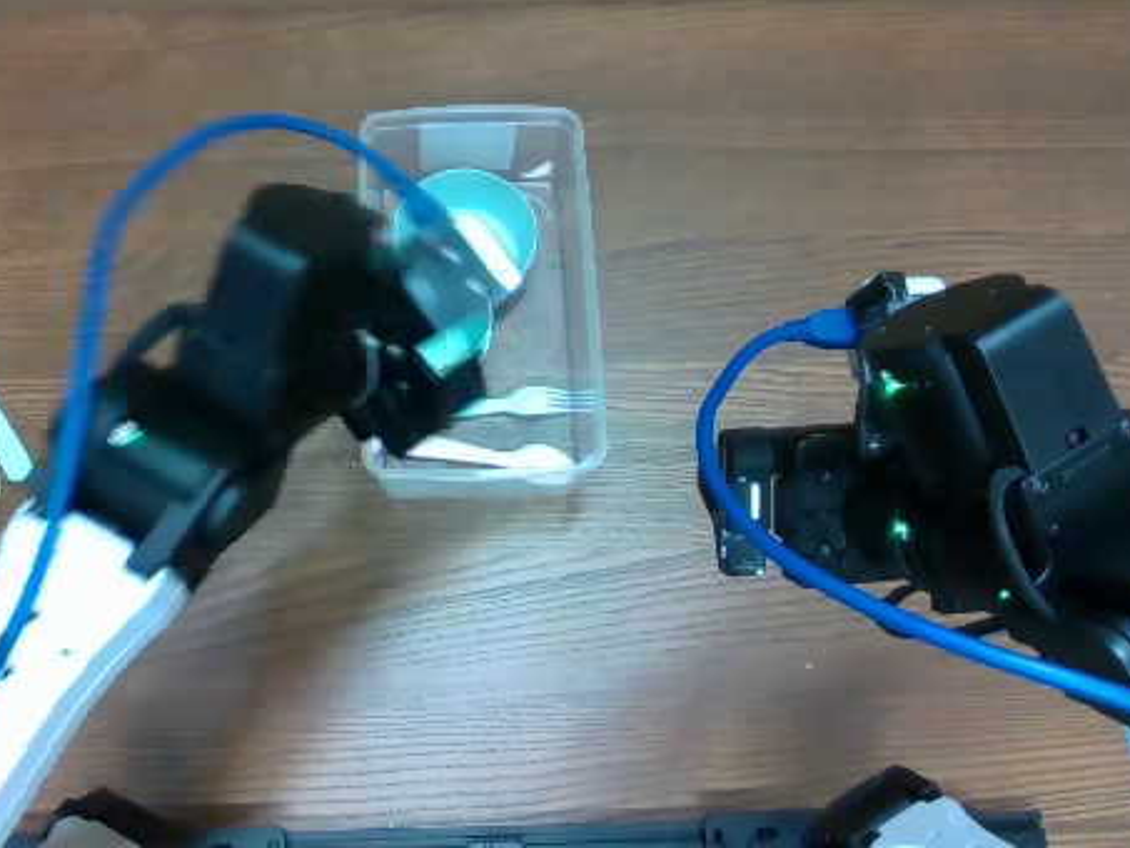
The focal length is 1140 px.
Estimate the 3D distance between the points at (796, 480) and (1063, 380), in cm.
13.6
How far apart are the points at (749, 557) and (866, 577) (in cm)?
5.0
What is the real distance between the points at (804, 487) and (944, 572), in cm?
7.3
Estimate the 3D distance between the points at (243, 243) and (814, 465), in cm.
25.5
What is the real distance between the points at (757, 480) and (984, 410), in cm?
13.9
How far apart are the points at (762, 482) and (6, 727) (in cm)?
32.1
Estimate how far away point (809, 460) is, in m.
0.482
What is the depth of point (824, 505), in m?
0.486
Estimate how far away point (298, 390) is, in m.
0.514
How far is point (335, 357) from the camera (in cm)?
54.9
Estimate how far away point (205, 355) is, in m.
0.480
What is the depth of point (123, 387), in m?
0.455
